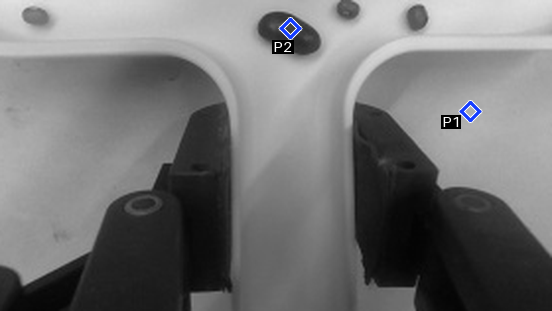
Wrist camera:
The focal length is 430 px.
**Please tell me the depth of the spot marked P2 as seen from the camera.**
9.4 centimeters

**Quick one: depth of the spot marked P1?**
10.8 centimeters

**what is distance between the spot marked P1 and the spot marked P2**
5.0 centimeters

